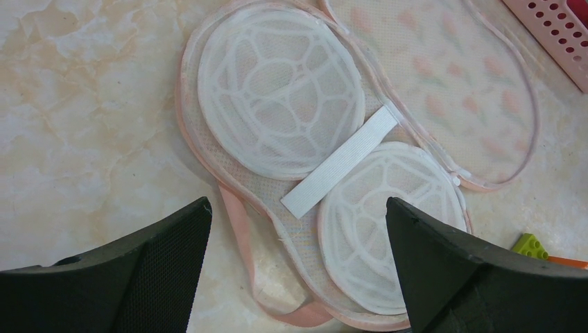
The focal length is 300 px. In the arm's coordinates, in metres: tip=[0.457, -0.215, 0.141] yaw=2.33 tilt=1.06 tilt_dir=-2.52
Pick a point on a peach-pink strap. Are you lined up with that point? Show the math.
Peach-pink strap: at (309, 316)
Going straight down, the gripper lands at: (270, 210)
Offset right in the picture ≈ 0.038 m
Offset up in the picture ≈ -0.088 m
Picture right, in the arm's axes = (cos(yaw), sin(yaw)) = (cos(2.33), sin(2.33)) = (-0.688, 0.725)
Picture up, in the arm's axes = (-sin(yaw), cos(yaw)) = (-0.725, -0.688)
Move = offset right · picture right + offset up · picture up = 0.038 · (-0.688, 0.725) + (-0.088) · (-0.725, -0.688) = (0.038, 0.088) m
Target = tip + move = (0.457, -0.215) + (0.038, 0.088) = (0.495, -0.127) m
Length of the move = √(0.038² + 0.088²) = 0.096 m
Lined up (within 0.02 m)? 0.096 ≥ 0.02, so no
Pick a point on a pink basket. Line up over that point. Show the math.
Pink basket: at (548, 17)
Going straight down, the gripper lands at: (270, 210)
Offset right in the picture ≈ 0.329 m
Offset up in the picture ≈ 0.229 m
Picture right, in the arm's axes = (cos(yaw), sin(yaw)) = (cos(2.33), sin(2.33)) = (-0.688, 0.725)
Picture up, in the arm's axes = (-sin(yaw), cos(yaw)) = (-0.725, -0.688)
Move = offset right · picture right + offset up · picture up = 0.329 · (-0.688, 0.725) + 0.229 · (-0.725, -0.688) = (-0.392, 0.081) m
Target = tip + move = (0.457, -0.215) + (-0.392, 0.081) = (0.065, -0.134) m
Length of the move = √((-0.392)² + 0.081²) = 0.400 m
Lined up before the move (within 0.02 m)? 0.400 ≥ 0.02, so no
